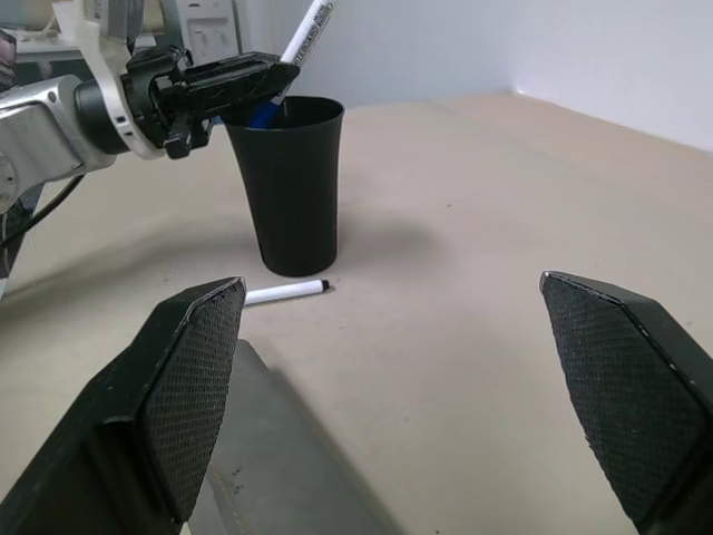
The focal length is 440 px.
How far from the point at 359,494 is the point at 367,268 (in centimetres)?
18.6

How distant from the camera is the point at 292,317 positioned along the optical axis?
30.5cm

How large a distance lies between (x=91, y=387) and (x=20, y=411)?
0.788 feet

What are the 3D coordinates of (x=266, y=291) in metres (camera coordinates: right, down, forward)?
(-0.060, 0.017, 0.314)

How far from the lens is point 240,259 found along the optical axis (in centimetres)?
36.3

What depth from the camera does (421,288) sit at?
33.1cm

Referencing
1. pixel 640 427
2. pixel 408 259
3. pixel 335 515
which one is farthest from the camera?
pixel 408 259

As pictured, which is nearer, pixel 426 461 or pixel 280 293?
pixel 426 461

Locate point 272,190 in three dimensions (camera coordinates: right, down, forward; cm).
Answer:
(-5.2, -5.1, 29.4)

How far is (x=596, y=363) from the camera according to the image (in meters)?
0.079

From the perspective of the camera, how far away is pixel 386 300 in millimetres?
318

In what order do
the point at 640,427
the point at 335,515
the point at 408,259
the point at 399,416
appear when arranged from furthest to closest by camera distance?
1. the point at 408,259
2. the point at 399,416
3. the point at 335,515
4. the point at 640,427

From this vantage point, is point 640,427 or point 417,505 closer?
point 640,427

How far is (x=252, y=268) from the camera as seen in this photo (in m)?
0.352

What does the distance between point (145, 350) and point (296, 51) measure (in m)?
0.243

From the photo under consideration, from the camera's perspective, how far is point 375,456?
21.2 cm

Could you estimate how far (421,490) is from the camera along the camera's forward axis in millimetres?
196

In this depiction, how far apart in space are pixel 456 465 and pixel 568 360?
13.8 cm

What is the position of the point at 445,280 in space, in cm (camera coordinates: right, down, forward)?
(7.2, 1.0, 33.7)

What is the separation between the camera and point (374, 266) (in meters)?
0.356

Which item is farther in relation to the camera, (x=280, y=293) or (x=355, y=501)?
(x=280, y=293)

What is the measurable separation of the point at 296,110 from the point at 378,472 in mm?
253

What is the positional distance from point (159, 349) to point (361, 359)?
0.210m
